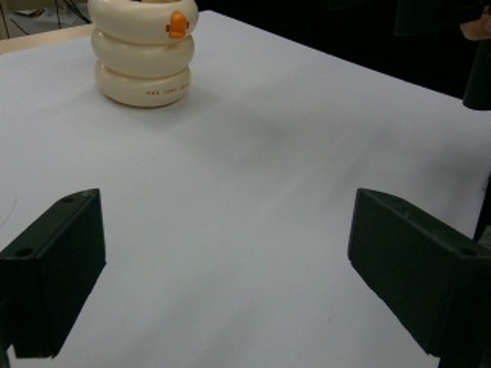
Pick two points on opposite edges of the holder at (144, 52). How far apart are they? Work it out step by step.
Real size ≈ 9.7 cm
Opposite edges: (94, 53), (194, 53)
Size in the image = 194 - 94 = 100 px
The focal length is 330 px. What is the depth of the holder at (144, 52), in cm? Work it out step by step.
Distance = focal length · real size / size in the image = 330 · 9.7 / 100 = 32.0 cm
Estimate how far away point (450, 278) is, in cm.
6.9
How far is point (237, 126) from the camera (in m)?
0.34
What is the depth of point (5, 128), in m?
0.29
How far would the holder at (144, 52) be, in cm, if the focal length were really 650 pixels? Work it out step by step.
Distance = focal length · real size / size in the image = 650 · 9.7 / 100 = 63.0 cm
